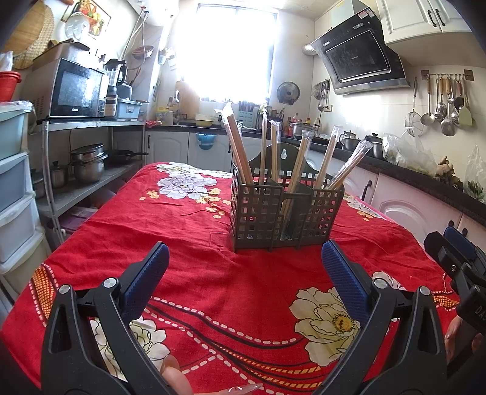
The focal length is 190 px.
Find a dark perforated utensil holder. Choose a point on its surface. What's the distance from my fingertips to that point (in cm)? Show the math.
Where the fingertips would meet: at (242, 242), depth ≈ 13.1 cm
Dark perforated utensil holder: at (257, 220), depth ≈ 26.8 cm
Forward = object depth − fingertip depth = 26.8 − 13.1 = 13.7 cm
Right of the fingertips ≈ 2.1 cm
Down from the fingertips ≈ 0.3 cm
Straight-line distance = √(forward² + right² + down²) = √(13.7² + 2.1² + 0.3²) = 13.9 cm
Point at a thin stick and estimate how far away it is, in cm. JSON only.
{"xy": [262, 169], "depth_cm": 30.2}
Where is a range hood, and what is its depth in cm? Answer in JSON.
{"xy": [355, 55], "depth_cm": 95.5}
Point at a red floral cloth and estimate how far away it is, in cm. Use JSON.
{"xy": [248, 316], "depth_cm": 16.3}
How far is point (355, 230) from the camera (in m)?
0.335
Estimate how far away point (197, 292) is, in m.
0.187
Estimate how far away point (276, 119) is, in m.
2.076
